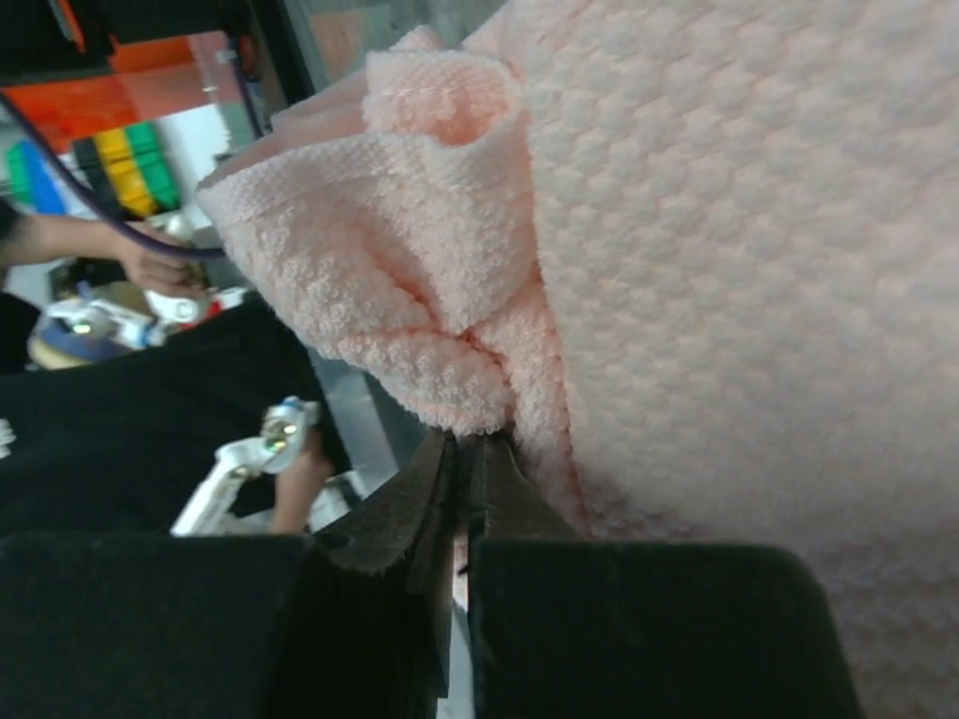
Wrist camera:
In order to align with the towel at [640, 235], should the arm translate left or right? right
